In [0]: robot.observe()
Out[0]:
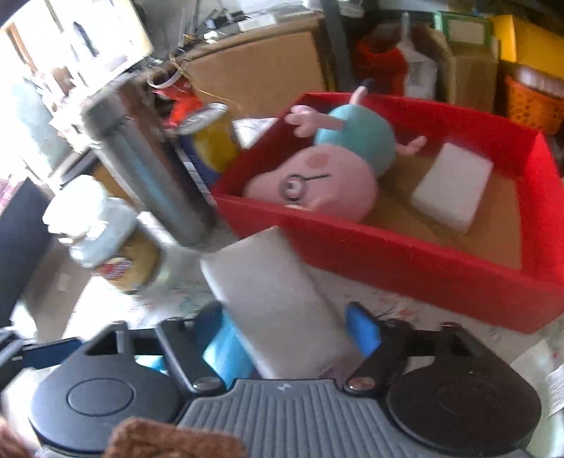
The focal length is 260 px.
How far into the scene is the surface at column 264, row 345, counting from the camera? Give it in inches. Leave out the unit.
5
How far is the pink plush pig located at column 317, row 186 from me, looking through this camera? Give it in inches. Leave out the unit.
7
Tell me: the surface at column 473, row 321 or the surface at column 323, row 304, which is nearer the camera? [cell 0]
surface at column 323, row 304
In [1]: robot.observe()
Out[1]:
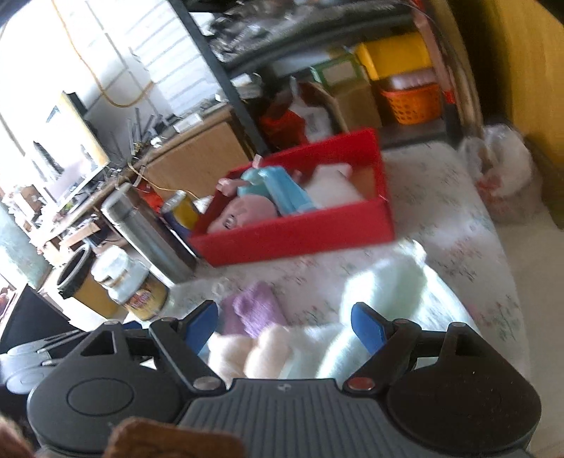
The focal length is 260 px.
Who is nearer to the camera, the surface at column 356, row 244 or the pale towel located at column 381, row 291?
pale towel located at column 381, row 291
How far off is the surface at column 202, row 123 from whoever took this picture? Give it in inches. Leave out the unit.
29
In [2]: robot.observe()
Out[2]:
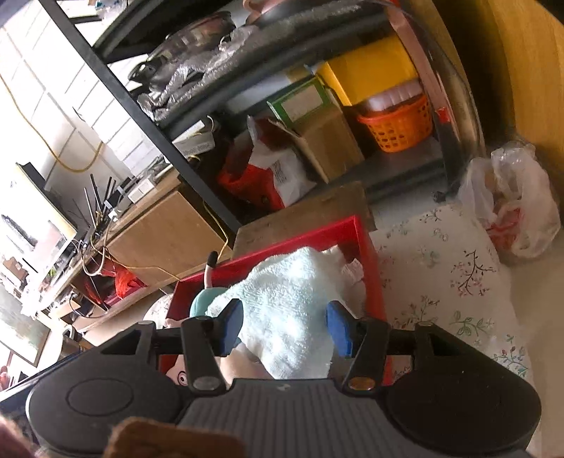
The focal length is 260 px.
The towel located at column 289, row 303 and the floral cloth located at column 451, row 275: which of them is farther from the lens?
floral cloth
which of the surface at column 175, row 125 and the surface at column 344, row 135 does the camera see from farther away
surface at column 344, row 135
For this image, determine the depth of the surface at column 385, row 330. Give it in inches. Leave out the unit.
3
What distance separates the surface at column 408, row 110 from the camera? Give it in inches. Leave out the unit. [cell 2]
20
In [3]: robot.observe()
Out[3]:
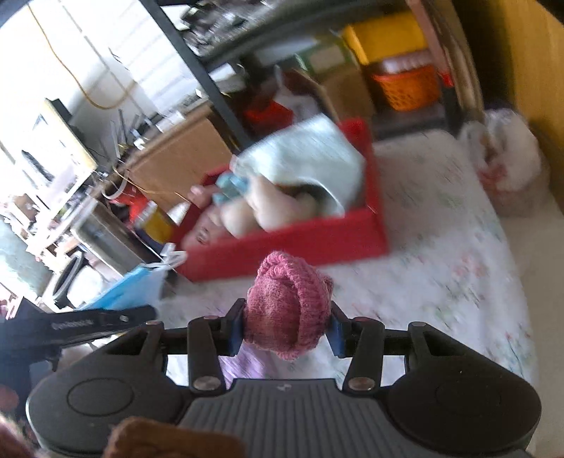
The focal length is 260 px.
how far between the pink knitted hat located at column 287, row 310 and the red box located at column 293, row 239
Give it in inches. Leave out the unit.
6
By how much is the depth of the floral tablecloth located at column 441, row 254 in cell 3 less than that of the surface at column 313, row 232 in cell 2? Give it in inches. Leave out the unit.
3
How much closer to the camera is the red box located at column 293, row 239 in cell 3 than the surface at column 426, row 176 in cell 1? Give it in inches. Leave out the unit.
3
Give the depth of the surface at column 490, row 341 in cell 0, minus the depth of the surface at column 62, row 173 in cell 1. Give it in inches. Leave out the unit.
-40
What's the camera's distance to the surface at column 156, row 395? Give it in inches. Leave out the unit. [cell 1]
2
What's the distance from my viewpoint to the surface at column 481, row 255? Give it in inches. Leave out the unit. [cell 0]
7
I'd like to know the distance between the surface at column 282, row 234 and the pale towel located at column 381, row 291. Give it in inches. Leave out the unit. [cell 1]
6
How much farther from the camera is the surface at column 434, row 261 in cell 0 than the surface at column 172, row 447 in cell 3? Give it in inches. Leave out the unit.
4
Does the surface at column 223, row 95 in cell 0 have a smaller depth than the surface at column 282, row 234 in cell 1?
no
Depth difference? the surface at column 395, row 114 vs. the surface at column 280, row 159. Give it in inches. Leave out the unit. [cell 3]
15
